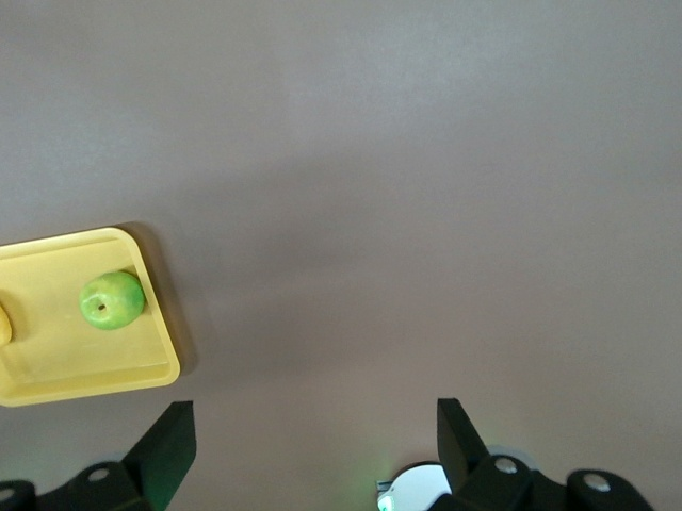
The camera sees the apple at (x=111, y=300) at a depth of 562 mm.
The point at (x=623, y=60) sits 506 mm from the camera.
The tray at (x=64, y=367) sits 678 mm from the camera.
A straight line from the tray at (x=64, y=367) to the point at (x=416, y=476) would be 622 mm long.
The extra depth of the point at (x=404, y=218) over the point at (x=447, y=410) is 442 mm.
